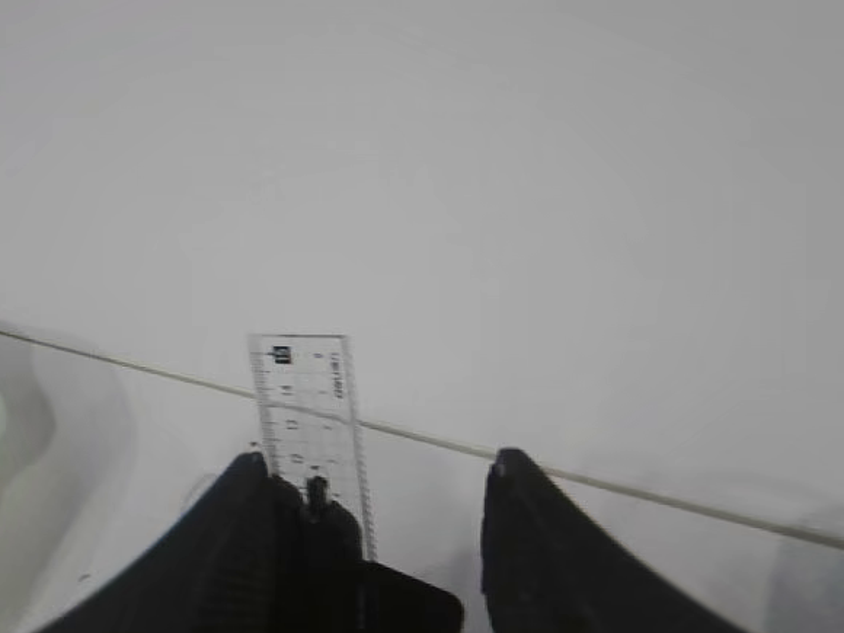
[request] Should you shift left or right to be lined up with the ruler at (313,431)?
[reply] left
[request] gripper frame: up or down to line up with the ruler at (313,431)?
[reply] down
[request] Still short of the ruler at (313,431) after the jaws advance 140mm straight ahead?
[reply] no
